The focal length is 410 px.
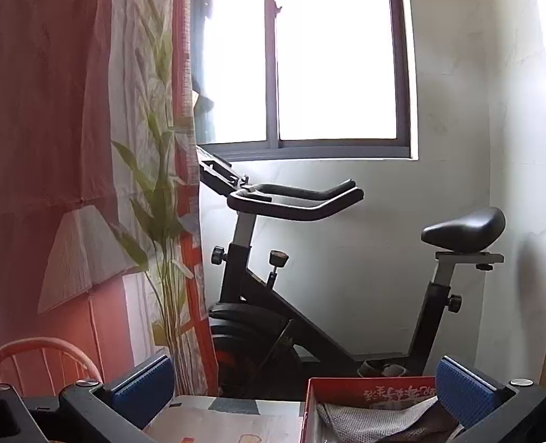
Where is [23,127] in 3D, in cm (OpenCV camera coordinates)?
(-29.8, -11.9, 41.1)

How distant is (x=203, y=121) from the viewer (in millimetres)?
1549

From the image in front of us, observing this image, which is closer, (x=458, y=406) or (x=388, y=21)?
(x=458, y=406)

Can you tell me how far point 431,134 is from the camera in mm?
1257

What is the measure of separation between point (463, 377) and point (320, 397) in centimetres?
57.3

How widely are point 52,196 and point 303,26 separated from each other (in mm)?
1237

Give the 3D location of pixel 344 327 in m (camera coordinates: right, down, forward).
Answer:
(0.252, 0.374, 1.386)

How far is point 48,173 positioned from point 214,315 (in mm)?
769

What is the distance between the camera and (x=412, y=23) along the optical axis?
3.983 feet

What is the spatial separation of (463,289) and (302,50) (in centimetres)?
105.1

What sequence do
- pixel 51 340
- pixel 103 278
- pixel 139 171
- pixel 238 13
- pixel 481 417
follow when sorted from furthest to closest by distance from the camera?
pixel 238 13 > pixel 139 171 > pixel 103 278 > pixel 51 340 > pixel 481 417

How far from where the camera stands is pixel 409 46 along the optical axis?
127.4 centimetres

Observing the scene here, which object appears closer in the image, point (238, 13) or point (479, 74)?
point (479, 74)

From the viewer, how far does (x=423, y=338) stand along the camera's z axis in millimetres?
1070

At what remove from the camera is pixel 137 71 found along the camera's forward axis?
688 mm

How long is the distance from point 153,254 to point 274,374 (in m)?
0.58

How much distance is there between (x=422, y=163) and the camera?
127.5cm

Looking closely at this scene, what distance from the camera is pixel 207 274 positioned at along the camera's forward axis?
1308 mm

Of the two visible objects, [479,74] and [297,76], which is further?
[297,76]

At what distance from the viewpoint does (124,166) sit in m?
0.66

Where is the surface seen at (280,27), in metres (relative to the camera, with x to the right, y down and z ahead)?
(0.019, -0.739, 1.423)

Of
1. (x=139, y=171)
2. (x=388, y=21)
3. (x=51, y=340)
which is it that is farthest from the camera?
(x=388, y=21)

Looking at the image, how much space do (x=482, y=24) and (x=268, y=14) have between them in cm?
77.7
